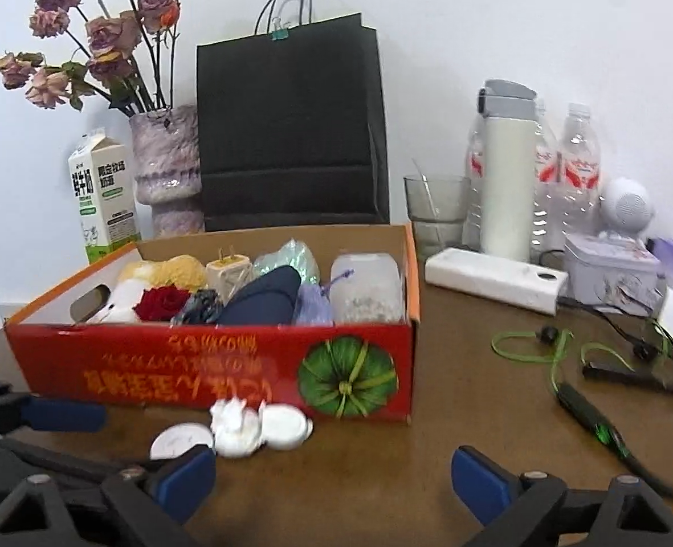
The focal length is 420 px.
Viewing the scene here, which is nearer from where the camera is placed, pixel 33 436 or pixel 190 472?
pixel 190 472

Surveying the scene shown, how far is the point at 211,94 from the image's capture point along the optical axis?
55.8 cm

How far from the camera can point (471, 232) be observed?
0.537m

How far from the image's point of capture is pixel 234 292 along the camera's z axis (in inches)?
16.49

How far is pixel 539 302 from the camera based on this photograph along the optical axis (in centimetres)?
38.7

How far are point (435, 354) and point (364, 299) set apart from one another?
0.262ft

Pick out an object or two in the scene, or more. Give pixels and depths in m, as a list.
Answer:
- red printed cardboard box [221,360]: 0.250 m
- black paper bag [289,121]: 0.541 m
- brown round table [392,510]: 0.191 m

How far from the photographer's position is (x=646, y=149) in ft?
1.625

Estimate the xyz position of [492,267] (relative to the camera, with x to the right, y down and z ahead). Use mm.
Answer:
(169, -11, 440)

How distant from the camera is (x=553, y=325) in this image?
36.8cm

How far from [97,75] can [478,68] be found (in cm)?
53.9

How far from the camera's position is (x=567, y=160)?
51.1cm

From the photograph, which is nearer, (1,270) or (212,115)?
(212,115)

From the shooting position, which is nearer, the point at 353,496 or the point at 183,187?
the point at 353,496

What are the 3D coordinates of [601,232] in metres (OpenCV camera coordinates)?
(0.386, -0.076, 0.536)

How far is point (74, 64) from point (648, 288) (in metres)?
0.866

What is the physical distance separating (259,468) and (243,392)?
0.052 metres

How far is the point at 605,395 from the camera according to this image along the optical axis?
0.855 ft
